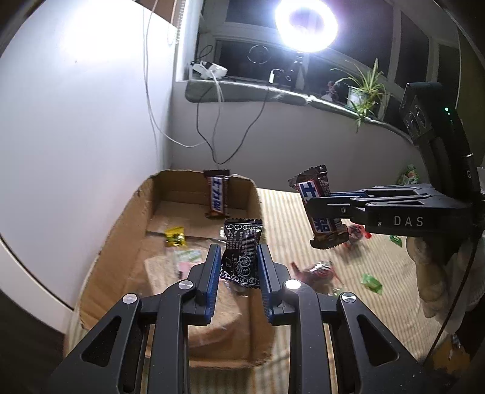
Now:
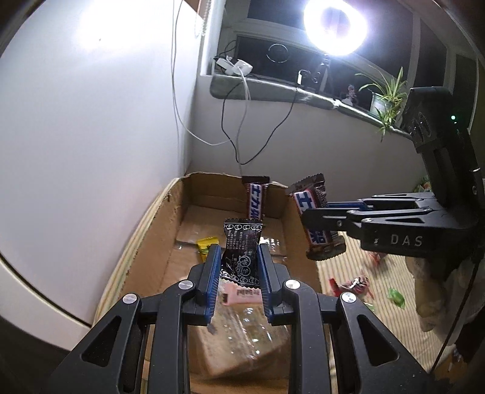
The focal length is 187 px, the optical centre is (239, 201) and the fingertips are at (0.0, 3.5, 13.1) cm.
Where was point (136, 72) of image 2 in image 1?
[110, 85]
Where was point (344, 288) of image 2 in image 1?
[306, 272]
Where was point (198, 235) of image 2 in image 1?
[167, 226]
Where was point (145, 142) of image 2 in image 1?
[121, 148]
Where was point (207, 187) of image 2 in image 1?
[175, 183]
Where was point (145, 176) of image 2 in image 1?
[124, 178]
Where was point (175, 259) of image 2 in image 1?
[146, 247]
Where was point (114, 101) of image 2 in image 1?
[92, 113]
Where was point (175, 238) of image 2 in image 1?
[146, 229]
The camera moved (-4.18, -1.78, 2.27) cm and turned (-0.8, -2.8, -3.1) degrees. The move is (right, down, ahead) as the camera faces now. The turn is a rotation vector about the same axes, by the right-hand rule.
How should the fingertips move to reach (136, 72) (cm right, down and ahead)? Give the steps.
Match in image 1: (110, 85)
Lens distortion: too large to triangulate
Depth ≈ 18.6 cm
Right of the camera ≈ -14.4 cm
Down from the camera ≈ -18.2 cm
Offset = (right, down, depth) − fingertips = (-14.4, -18.2, 18.6) − (0.0, 3.5, 13.1) = (-14.4, -21.7, 5.5) cm
Between the fingers? no
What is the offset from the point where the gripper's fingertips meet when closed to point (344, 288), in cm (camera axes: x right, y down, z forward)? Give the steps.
Match in image 1: (306, 272)
Lens distortion: too large to triangulate
Depth ≈ 19.2 cm
Right of the camera ≈ 13.5 cm
Down from the camera ≈ 11.1 cm
Offset = (right, down, depth) − fingertips = (13.5, 11.1, 19.2) − (0.0, 3.5, 13.1) = (13.5, 7.6, 6.1) cm
Between the fingers? no
